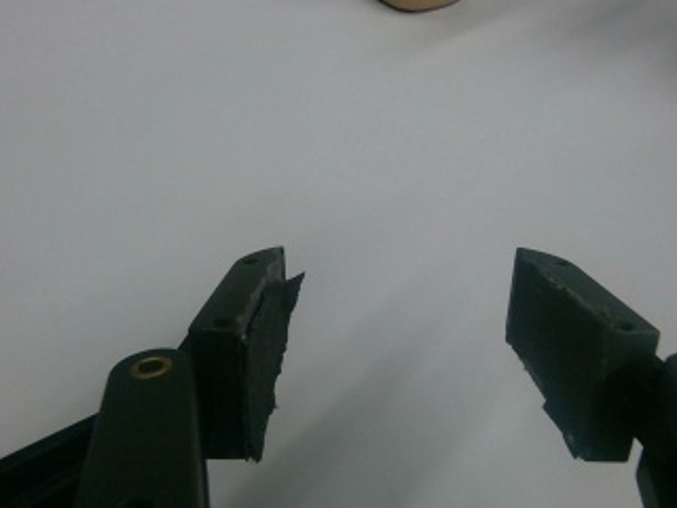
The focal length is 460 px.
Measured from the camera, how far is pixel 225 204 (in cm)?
19.8

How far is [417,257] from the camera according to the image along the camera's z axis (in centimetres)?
19.4

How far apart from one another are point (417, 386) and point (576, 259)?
0.100 metres

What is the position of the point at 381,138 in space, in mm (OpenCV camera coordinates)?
(22, -58, 231)

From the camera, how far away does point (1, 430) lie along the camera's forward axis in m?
0.141

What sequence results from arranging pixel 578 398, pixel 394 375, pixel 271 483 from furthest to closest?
pixel 394 375, pixel 271 483, pixel 578 398

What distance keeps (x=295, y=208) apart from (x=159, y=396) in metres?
0.142

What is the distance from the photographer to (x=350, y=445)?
0.489ft

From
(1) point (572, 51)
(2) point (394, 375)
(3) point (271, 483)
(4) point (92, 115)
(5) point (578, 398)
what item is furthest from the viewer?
(1) point (572, 51)

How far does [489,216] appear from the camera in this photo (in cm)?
21.1

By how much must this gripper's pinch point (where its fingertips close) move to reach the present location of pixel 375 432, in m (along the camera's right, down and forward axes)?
(-0.003, 0.052, 0.039)

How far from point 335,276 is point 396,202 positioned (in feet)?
0.164

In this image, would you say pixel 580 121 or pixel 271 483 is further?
pixel 580 121

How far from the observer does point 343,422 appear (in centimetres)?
15.3

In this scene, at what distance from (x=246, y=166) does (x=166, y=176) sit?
0.035 metres

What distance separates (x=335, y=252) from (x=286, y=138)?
0.069 metres

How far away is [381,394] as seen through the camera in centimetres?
15.9

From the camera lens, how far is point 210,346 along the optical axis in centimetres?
7.3

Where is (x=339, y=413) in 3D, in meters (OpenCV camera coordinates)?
(0.000, 0.054, 0.154)

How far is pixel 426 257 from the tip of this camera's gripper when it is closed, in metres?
0.085

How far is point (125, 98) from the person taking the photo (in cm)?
22.6

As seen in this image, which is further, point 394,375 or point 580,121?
point 580,121

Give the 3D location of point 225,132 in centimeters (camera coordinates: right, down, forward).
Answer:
(-5.4, -5.8, 22.1)

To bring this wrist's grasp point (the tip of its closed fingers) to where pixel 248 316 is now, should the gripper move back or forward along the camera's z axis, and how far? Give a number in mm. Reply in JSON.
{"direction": "back", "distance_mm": 36}

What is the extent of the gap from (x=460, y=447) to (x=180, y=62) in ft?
0.747

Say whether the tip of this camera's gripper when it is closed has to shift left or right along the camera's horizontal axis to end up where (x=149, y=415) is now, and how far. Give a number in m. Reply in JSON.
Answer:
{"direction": "left", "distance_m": 0.040}

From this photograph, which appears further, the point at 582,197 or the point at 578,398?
the point at 582,197
